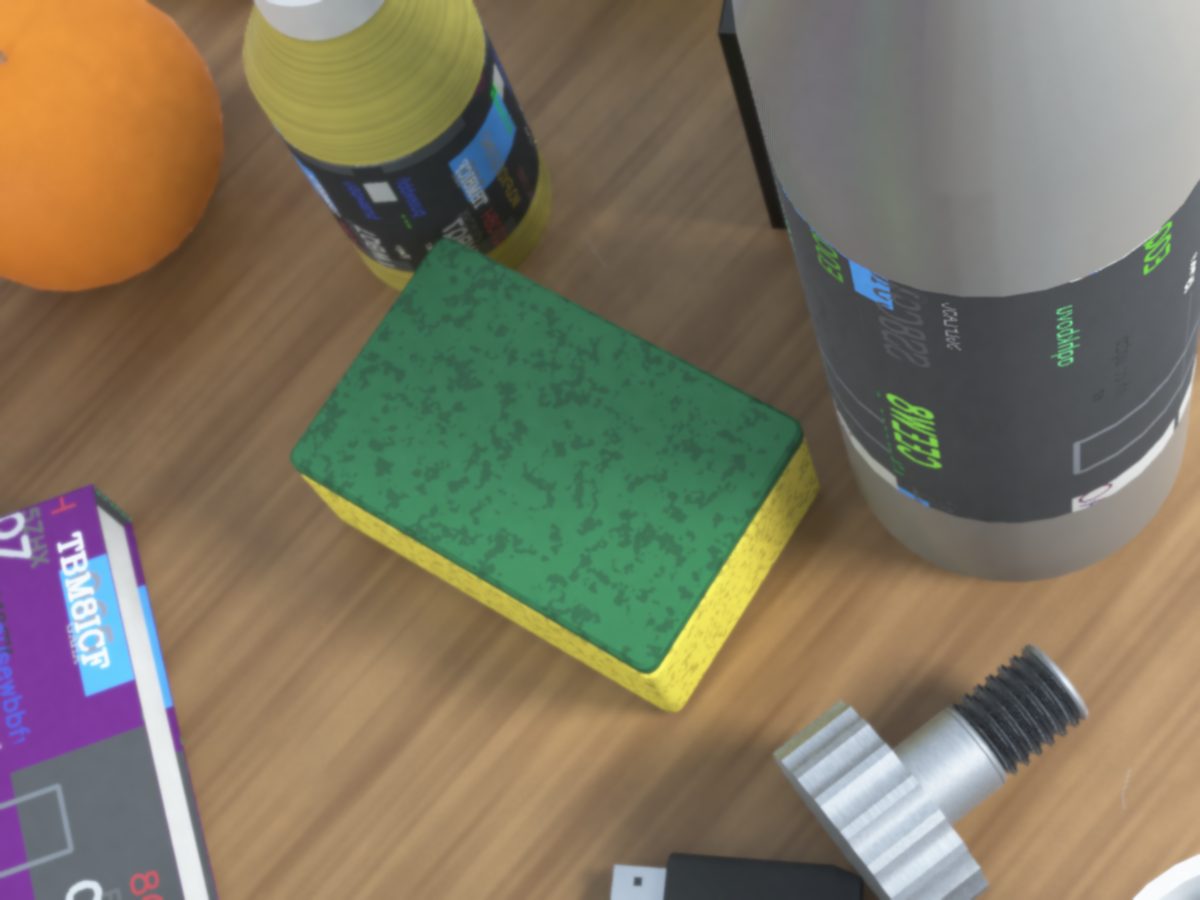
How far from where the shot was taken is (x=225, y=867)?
20.18 inches

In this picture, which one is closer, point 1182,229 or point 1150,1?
point 1150,1

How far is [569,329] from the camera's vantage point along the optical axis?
501 mm

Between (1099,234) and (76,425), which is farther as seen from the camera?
(76,425)

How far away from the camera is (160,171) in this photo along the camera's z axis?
52.8cm

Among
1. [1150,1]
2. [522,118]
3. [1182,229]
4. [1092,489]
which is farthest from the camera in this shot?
[522,118]

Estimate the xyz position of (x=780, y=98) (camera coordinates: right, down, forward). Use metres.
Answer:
(0.027, -0.053, 0.340)

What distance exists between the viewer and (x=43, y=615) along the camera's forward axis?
0.517m

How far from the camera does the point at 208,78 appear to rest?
1.795ft

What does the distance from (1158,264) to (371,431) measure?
0.633ft

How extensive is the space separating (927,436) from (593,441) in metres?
0.088

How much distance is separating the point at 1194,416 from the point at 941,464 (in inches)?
3.70

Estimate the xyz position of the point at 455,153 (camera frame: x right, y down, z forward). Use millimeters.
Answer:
(-32, -65, 499)

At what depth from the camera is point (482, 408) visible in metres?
0.498

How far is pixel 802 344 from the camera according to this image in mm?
531

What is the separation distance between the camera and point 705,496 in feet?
1.578

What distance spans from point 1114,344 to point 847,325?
0.152 ft
